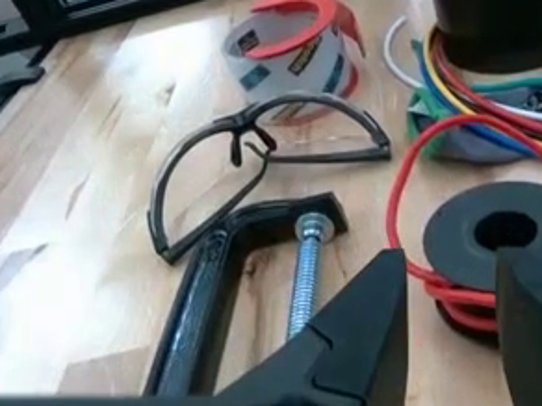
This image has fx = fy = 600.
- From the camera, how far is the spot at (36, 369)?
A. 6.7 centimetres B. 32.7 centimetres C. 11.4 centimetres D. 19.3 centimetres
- B. 32.7 centimetres
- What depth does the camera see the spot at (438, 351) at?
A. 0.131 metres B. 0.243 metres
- B. 0.243 metres
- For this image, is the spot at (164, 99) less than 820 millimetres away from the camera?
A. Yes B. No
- A. Yes
